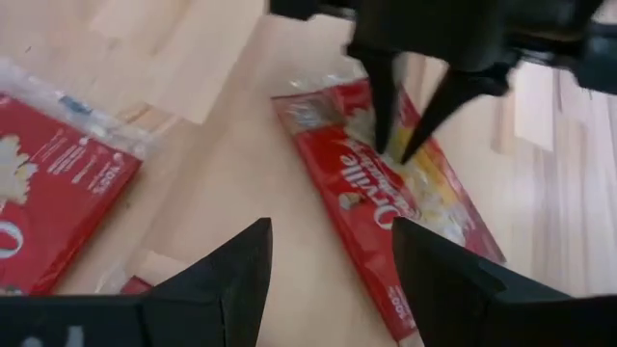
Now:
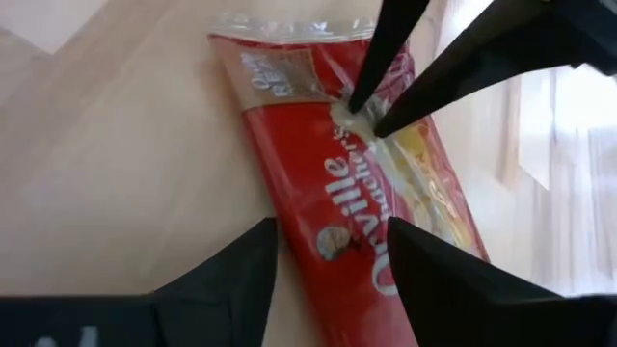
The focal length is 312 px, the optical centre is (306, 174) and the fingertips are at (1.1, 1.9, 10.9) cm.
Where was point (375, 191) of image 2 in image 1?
[375, 172]
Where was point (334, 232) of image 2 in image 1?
[349, 195]
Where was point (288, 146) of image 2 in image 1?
[320, 152]
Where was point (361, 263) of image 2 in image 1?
[367, 210]
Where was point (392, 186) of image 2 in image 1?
[389, 168]
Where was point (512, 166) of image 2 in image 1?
[508, 138]
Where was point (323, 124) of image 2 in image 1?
[339, 136]
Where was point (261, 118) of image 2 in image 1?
[302, 137]
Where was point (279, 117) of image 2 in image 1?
[312, 136]
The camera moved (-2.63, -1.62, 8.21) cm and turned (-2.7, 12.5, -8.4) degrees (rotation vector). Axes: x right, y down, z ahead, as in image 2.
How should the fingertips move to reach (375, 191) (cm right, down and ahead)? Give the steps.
Same point in image 1: (375, 172)
Lens distortion: small
With the camera's turn undone = (375, 172) rotated by (2.7, -12.5, 8.4) degrees = (307, 162)
Parallax in x = 307 - 375 = -68 px
Pixels from centre = 307 - 306 = 1 px
Depth = (focal length * move right - pixels from centre * move ahead) / parallax = (312 * (-2.63) - 1 * 8.21) / (-68) = (-820.56 - 8.21) / (-68) = -828.77 / (-68) = 12.2 cm
Right of the camera = (x - centre x) * depth / focal length = (375 - 306) * 12.2 / 312 = 2.7 cm
Down from the camera = (y - centre y) * depth / focal length = (191 - 174) * 12.2 / 312 = 0.7 cm
From the fingertips = (right, down, depth) - fingertips = (2.7, 0.7, 12.2) - (1.1, 1.9, 10.9) = (1.6, -1.2, 1.3) cm
If I closed now, would that point be between the fingertips? no
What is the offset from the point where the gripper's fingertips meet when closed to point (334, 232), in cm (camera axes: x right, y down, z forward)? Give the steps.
Same point in image 1: (349, 195)
Lens distortion: small
With the camera's turn undone = (349, 195) rotated by (2.7, -12.5, 8.4) degrees = (278, 181)
Parallax in x = 278 - 334 = -56 px
Pixels from centre = 278 - 306 = -28 px
Depth = (focal length * move right - pixels from centre * move ahead) / parallax = (312 * (-2.63) - (-28) * 8.21) / (-56) = (-820.56 - (-229.88)) / (-56) = -590.68 / (-56) = 10.5 cm
Right of the camera = (x - centre x) * depth / focal length = (334 - 306) * 10.5 / 312 = 0.9 cm
Down from the camera = (y - centre y) * depth / focal length = (232 - 174) * 10.5 / 312 = 2.0 cm
From the fingertips = (right, down, depth) - fingertips = (0.9, 2.0, 10.5) - (1.1, 1.9, 10.9) = (-0.2, 0.1, -0.4) cm
If I closed now, would that point be between the fingertips? yes
